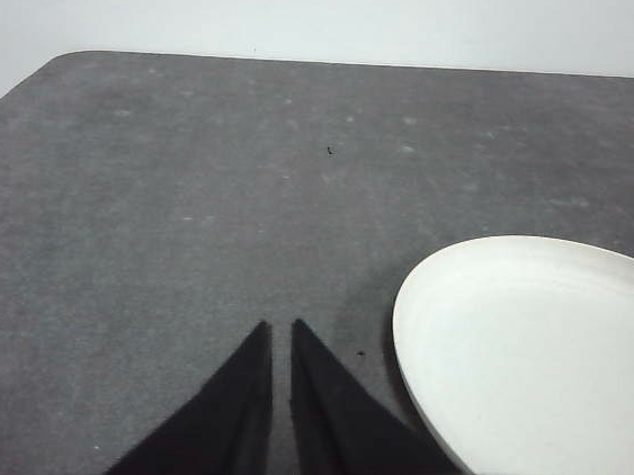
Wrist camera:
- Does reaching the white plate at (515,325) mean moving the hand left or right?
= right
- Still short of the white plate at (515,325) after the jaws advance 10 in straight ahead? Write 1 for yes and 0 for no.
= 0
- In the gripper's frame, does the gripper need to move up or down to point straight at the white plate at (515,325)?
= down
